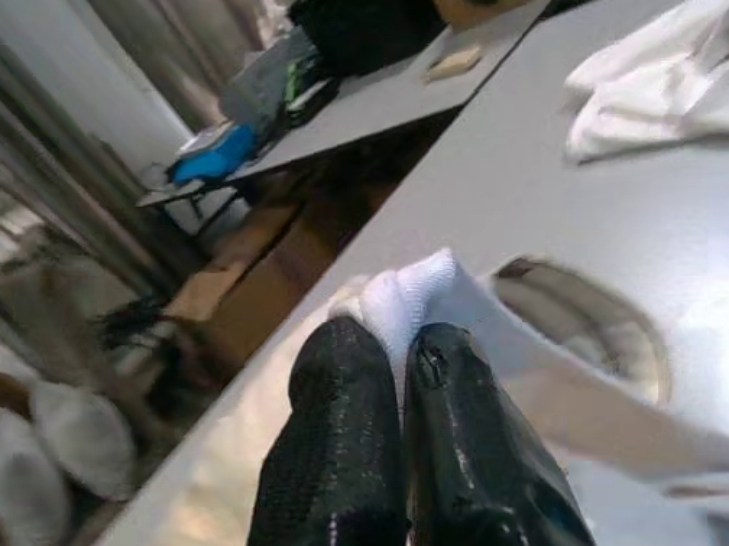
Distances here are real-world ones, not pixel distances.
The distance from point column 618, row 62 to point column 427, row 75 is 18.8 inches.
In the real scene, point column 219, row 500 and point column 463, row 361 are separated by 12.9 inches, point to point.
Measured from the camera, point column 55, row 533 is 37.5 inches away.
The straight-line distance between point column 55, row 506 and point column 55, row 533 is 1.8 inches.
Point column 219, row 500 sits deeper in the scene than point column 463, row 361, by 11.0 inches.
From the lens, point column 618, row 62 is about 24.6 inches away.
